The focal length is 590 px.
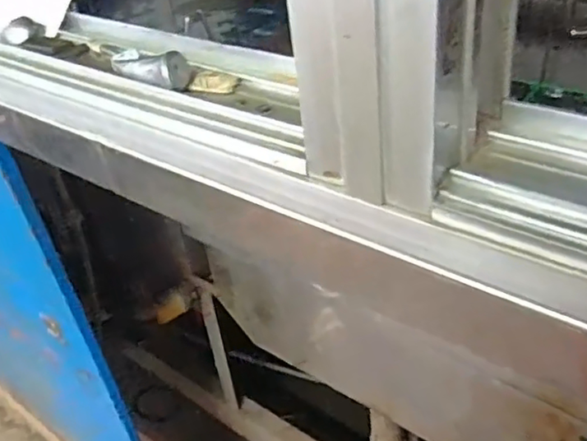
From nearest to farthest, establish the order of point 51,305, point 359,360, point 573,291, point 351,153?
point 573,291 → point 351,153 → point 51,305 → point 359,360

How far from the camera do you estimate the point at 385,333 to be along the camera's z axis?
96.2 centimetres

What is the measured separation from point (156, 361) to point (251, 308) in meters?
0.552

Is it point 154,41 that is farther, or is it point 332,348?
point 332,348

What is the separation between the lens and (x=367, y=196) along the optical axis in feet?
1.042

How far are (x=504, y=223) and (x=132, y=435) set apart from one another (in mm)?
864

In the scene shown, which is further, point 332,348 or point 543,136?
point 332,348

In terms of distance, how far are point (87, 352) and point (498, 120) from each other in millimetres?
713

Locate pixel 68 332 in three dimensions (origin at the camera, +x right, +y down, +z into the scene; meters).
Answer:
(-0.327, 0.163, 0.859)

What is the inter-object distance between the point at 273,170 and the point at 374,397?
738 mm

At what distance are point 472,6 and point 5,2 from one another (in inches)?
20.77

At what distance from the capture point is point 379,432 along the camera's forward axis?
1065mm

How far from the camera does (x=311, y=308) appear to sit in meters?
1.039

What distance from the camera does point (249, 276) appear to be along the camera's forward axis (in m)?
1.105

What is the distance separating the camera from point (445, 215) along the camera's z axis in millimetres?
295

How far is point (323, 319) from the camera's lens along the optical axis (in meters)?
1.030

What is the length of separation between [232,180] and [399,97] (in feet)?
0.501

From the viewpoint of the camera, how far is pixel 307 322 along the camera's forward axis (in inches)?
41.40

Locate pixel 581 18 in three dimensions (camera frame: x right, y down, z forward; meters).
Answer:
(0.673, -0.472, 1.380)

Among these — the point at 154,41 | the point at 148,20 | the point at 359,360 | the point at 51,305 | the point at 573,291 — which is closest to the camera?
the point at 573,291

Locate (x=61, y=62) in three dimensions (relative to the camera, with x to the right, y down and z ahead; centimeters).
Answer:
(-19.6, -13.4, 49.8)

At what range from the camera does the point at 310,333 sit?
1.057 m
